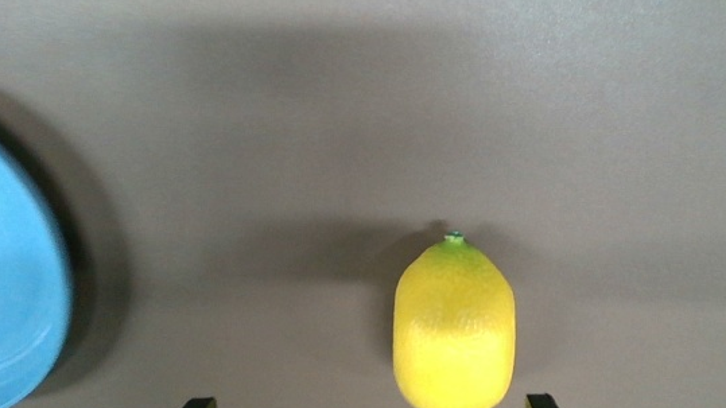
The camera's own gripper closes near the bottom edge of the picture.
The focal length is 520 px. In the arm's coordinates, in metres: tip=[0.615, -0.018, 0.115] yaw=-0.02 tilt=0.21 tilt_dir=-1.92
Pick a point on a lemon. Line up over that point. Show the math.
Lemon: pixel (453, 334)
Where the gripper would land: (395, 280)
Offset right in the image ≈ 0.026 m
Offset up in the image ≈ -0.011 m
Image right, in the arm's axes = (cos(yaw), sin(yaw)) = (cos(-0.02), sin(-0.02)) = (1.000, -0.020)
Image up, in the arm's axes = (-sin(yaw), cos(yaw)) = (0.020, 1.000)
Move = offset right × image right + offset up × image up = 0.026 × (1.000, -0.020) + (-0.011) × (0.020, 1.000) = (0.026, -0.012) m
Goal = tip + move = (0.615, -0.018) + (0.026, -0.012) = (0.641, -0.030) m
Length of the move = √(0.026² + (-0.012)²) = 0.029 m
Lined up before moving (within 0.02 m)? 0.029 ≥ 0.02, so no
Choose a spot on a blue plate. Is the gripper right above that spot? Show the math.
Blue plate: pixel (22, 267)
Where the gripper would land: (395, 280)
Offset right in the image ≈ -0.202 m
Offset up in the image ≈ -0.004 m
Image right, in the arm's axes = (cos(yaw), sin(yaw)) = (cos(-0.02), sin(-0.02)) = (1.000, -0.020)
Image up, in the arm's axes = (-sin(yaw), cos(yaw)) = (0.020, 1.000)
Move = offset right × image right + offset up × image up = -0.202 × (1.000, -0.020) + (-0.004) × (0.020, 1.000) = (-0.202, 0.000) m
Goal = tip + move = (0.615, -0.018) + (-0.202, 0.000) = (0.413, -0.018) m
Length of the move = √((-0.202)² + 0.000²) = 0.202 m
Lined up (within 0.02 m)? 0.202 ≥ 0.02, so no
